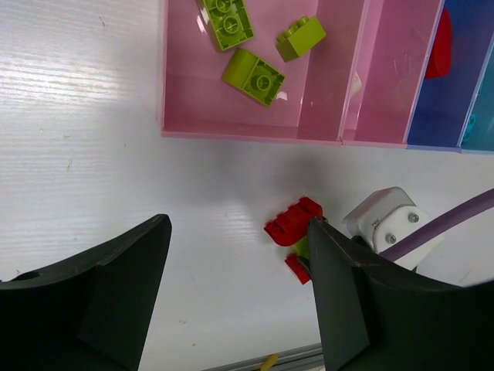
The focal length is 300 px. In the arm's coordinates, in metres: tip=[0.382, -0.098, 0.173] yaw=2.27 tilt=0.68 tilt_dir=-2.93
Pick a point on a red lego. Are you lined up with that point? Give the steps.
Red lego: pixel (287, 229)
Where the gripper would land if lowered vertically: (184, 160)
Offset right in the image: about 0.100 m
Offset up in the image: about -0.077 m
Image right, in the arm's axes = (cos(yaw), sin(yaw)) = (cos(2.27), sin(2.27)) = (-0.644, 0.765)
Image up, in the arm's axes = (-sin(yaw), cos(yaw)) = (-0.765, -0.644)
Move = offset right * image right + offset up * image up = 0.100 * (-0.644, 0.765) + (-0.077) * (-0.765, -0.644) = (-0.005, 0.126) m
Target = tip + move = (0.382, -0.098) + (-0.005, 0.126) = (0.377, 0.028) m
Distance to move = sqrt((-0.005)^2 + 0.126^2) = 0.126 m
Lined up (within 0.02 m)? 0.126 >= 0.02, so no
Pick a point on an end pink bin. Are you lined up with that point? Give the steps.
End pink bin: pixel (380, 39)
Where the gripper would land if lowered vertically: (184, 160)
Offset right in the image: about 0.205 m
Offset up in the image: about 0.116 m
Image right, in the arm's axes = (cos(yaw), sin(yaw)) = (cos(2.27), sin(2.27)) = (-0.644, 0.765)
Image up, in the arm's axes = (-sin(yaw), cos(yaw)) = (-0.765, -0.644)
Move = offset right * image right + offset up * image up = 0.205 * (-0.644, 0.765) + 0.116 * (-0.765, -0.644) = (-0.221, 0.082) m
Target = tip + move = (0.382, -0.098) + (-0.221, 0.082) = (0.161, -0.016) m
Distance to move = sqrt((-0.221)^2 + 0.082^2) = 0.236 m
Lined up (within 0.02 m)? 0.236 >= 0.02, so no
